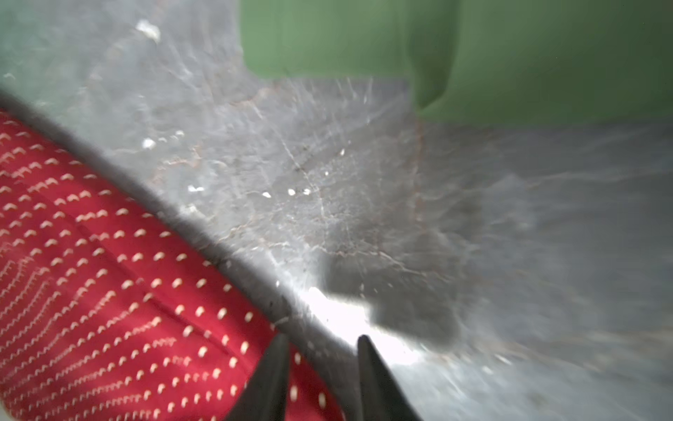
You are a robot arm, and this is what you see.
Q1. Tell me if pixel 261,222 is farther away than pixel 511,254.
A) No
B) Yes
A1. B)

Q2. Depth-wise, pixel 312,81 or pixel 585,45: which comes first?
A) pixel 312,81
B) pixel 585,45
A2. B)

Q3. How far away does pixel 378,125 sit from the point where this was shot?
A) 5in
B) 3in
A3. B)

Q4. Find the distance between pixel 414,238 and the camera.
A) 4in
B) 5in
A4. A)

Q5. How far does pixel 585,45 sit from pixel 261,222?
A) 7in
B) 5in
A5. B)

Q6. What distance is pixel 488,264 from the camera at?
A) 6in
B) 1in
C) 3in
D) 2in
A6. C)

